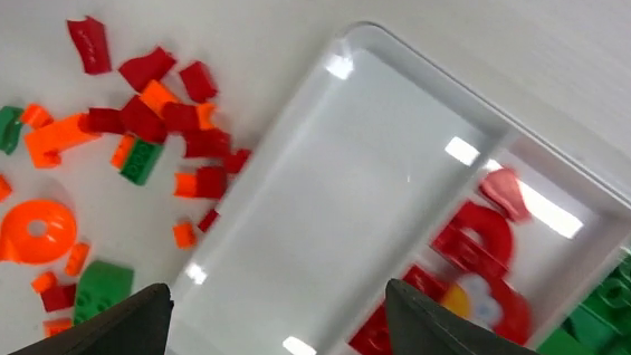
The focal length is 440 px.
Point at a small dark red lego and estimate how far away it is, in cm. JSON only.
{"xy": [197, 77], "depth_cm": 27.6}
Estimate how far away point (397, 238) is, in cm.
27.6
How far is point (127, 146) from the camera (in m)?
0.295
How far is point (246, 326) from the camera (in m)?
0.303
